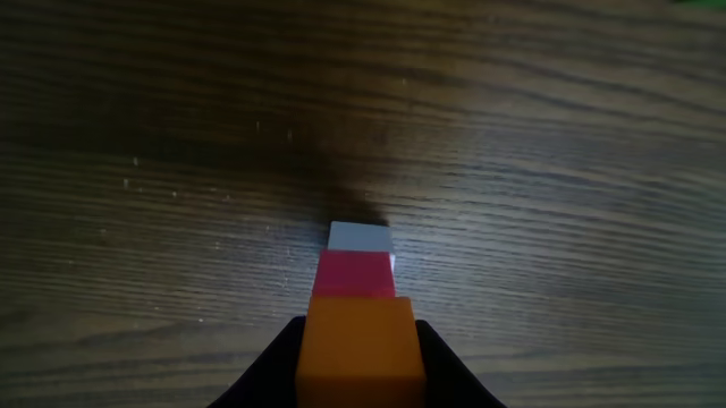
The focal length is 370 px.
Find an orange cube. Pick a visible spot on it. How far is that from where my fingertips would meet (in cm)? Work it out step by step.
Where the fingertips would meet: pixel (355, 340), depth ≈ 9.6 cm
Orange cube: pixel (359, 363), depth ≈ 7.3 cm
Ahead = object depth - fingertip depth = 7.3 - 9.6 = -2.3 cm
Right of the fingertips ≈ 0.1 cm
Down from the fingertips ≈ -0.4 cm
Distance = √(ahead² + right² + down²) = √((-2.3)² + 0.1² + (-0.4)²) = 2.3 cm
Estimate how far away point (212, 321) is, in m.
0.178
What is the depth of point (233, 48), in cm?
13.9
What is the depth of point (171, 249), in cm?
16.6
